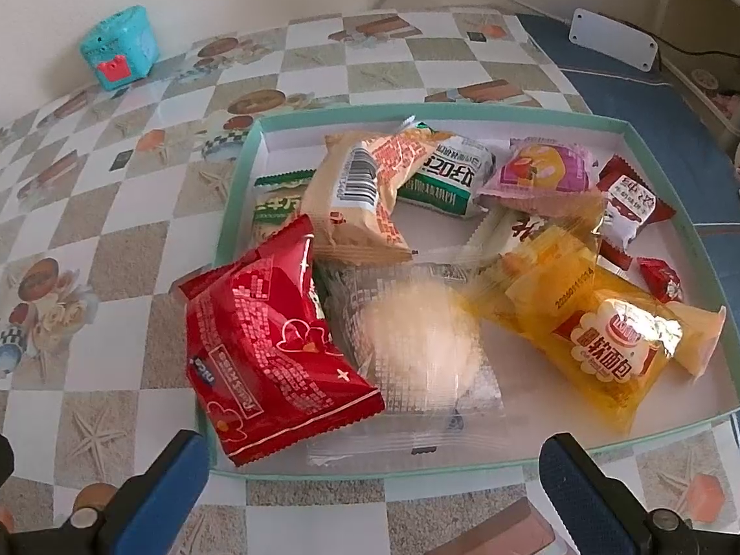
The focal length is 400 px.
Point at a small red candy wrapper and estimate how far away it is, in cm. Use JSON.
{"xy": [268, 373], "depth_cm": 12.9}
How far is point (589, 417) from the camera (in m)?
0.178
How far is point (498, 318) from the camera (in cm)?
16.0
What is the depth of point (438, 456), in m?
0.176
